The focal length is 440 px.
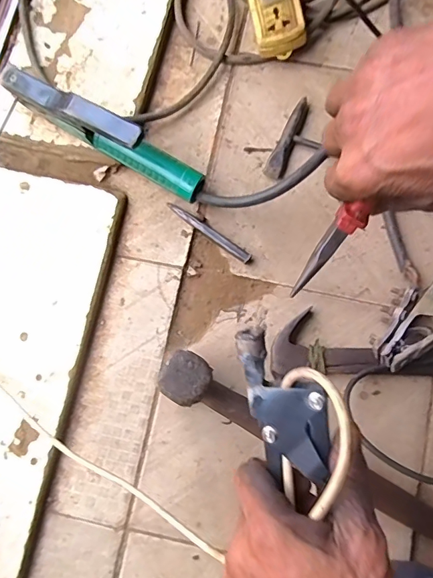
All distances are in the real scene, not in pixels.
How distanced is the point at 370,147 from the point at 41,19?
580mm

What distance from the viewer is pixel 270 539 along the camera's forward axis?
22.8 cm

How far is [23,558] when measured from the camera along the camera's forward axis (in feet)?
1.474

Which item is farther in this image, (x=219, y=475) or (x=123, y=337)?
(x=123, y=337)

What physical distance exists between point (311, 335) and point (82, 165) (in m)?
0.354

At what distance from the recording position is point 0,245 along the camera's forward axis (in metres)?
0.543

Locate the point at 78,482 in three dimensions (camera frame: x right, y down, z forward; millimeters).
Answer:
(-154, 216, 477)

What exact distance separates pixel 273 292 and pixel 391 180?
11.72 inches

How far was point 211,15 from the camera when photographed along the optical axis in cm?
63.6

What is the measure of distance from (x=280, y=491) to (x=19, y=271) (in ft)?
1.368

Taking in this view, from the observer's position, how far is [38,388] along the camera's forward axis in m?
0.492

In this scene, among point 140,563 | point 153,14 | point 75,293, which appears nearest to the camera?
point 140,563

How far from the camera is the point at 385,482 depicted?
0.444 m

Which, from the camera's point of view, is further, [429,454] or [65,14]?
[65,14]

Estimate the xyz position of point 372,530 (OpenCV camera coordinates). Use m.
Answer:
(0.085, 0.132, 0.231)

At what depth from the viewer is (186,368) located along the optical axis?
1.288ft

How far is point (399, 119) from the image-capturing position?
0.719 ft

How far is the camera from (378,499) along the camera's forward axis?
0.442 metres

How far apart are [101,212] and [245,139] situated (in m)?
0.205

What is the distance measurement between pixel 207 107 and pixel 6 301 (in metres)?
0.352

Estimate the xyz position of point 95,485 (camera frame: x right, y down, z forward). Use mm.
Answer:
(-135, 219, 475)

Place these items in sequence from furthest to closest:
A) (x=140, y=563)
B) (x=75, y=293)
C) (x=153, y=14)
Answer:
(x=153, y=14)
(x=75, y=293)
(x=140, y=563)

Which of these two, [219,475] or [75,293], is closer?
[219,475]
